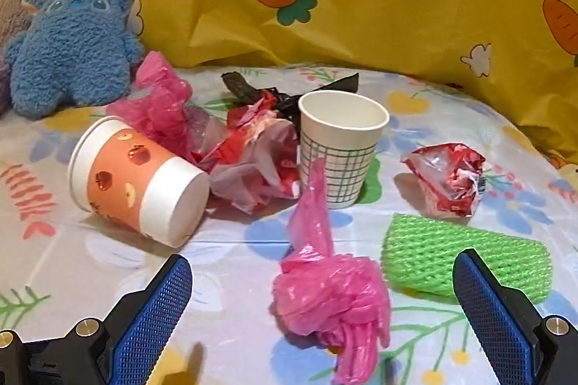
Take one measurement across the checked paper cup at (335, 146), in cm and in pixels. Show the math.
Physical size ≈ 5.6 cm
Endpoints: (300, 132), (370, 161)
Apparent size = √((370 − 300)² + (161 − 132)²) = 76 px
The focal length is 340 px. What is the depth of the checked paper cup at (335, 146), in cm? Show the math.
Depth = focal length × physical size / apparent size = 340 × 5.6 / 76 = 25.1 cm
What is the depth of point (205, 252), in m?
0.211
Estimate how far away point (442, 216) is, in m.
0.273
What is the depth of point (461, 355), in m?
0.169
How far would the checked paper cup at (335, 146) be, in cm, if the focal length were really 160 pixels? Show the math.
Depth = focal length × physical size / apparent size = 160 × 5.6 / 76 = 11.8 cm
